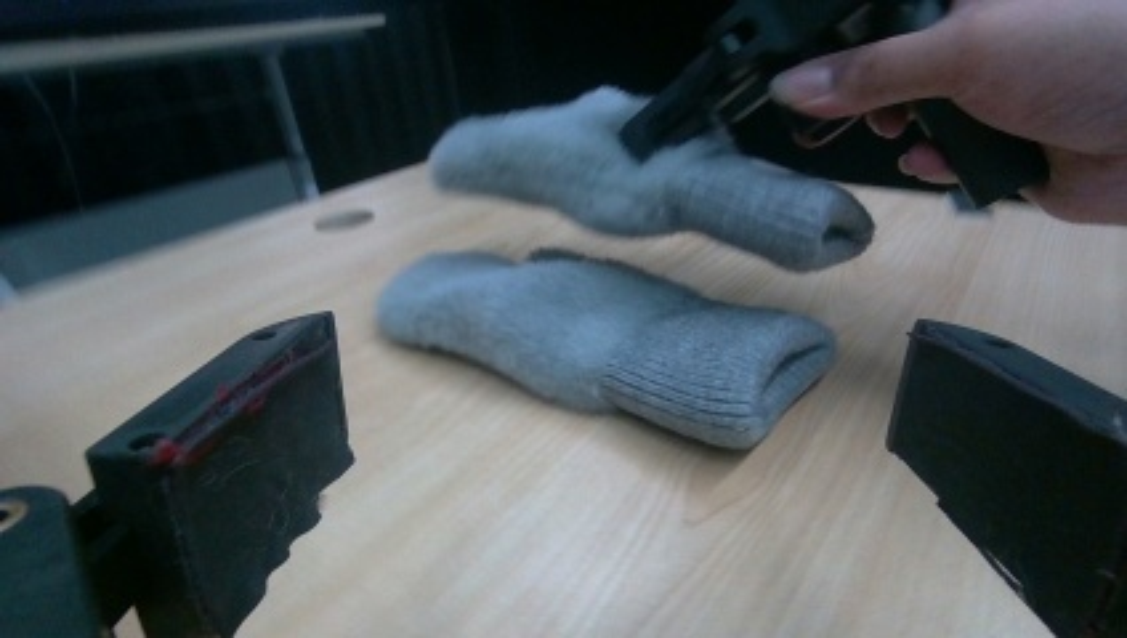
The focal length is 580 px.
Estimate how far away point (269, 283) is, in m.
0.392
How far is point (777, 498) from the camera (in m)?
0.194
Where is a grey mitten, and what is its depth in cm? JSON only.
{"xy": [546, 155], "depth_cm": 26.9}
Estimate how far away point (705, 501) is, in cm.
19.6
